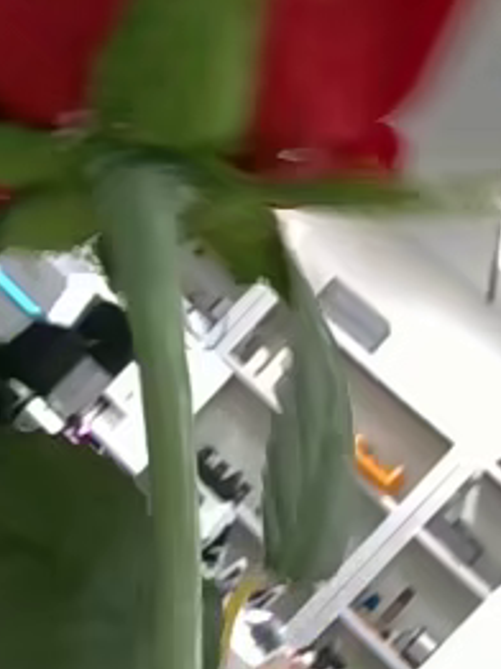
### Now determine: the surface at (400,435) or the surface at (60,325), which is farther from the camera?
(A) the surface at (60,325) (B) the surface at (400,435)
(B)

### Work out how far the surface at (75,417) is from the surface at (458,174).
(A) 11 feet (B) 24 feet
(A)

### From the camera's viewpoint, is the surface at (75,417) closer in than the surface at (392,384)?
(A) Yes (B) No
(A)

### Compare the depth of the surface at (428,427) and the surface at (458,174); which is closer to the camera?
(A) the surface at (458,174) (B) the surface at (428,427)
(A)

